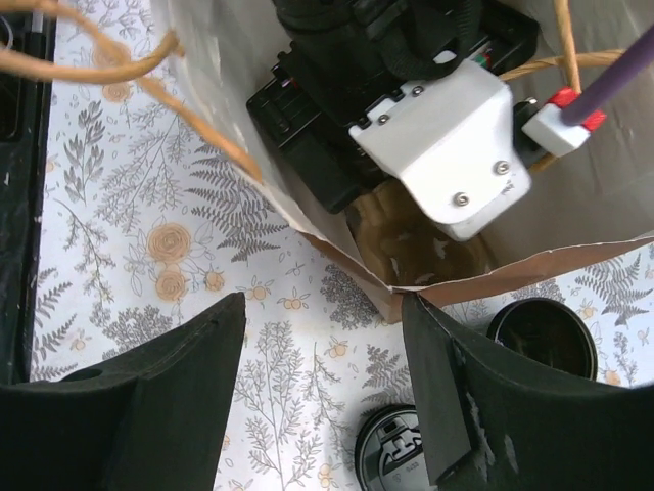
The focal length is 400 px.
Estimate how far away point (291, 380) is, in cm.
37.1
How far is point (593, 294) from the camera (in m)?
0.446
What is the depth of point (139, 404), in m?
0.067
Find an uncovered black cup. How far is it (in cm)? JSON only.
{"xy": [542, 329], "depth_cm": 33.8}
